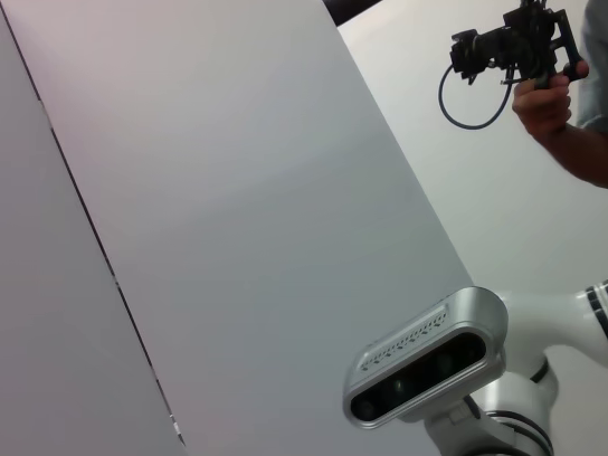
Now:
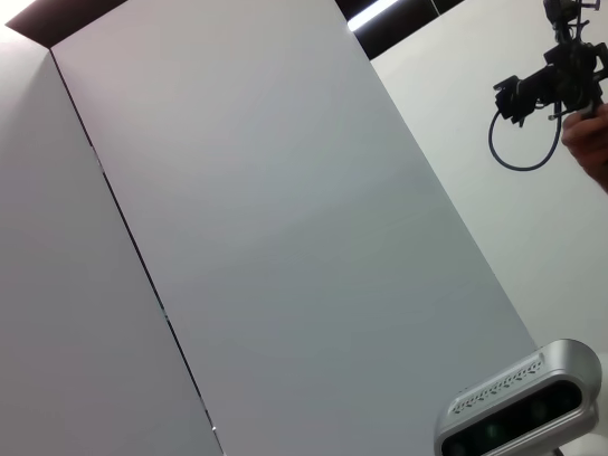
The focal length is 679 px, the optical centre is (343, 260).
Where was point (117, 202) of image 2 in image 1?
[67, 161]
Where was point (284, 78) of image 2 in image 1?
[245, 37]
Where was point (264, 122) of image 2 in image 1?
[223, 82]
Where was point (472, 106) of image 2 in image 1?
[438, 78]
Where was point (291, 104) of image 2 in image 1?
[251, 65]
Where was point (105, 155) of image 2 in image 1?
[55, 111]
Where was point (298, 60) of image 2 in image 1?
[261, 19]
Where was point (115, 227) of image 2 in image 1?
[64, 186]
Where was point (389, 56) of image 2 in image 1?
[357, 22]
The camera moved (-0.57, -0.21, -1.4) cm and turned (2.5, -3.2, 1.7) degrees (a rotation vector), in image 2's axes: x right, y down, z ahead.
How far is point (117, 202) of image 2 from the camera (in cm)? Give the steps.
In image 1: (67, 161)
Lens distortion: small
Without the rotation = (67, 161) rotated by (-2.5, 3.2, -1.7) degrees = (109, 200)
Disparity in x = 109 - 117 = -8 px, too small to triangulate
Depth ≈ 95.5 cm
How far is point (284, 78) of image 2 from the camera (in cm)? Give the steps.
In image 1: (245, 37)
Lens distortion: small
Without the rotation = (245, 37) rotated by (-2.5, 3.2, -1.7) degrees = (278, 73)
Disparity in x = 278 - 284 = -6 px, too small to triangulate
Depth ≈ 92.6 cm
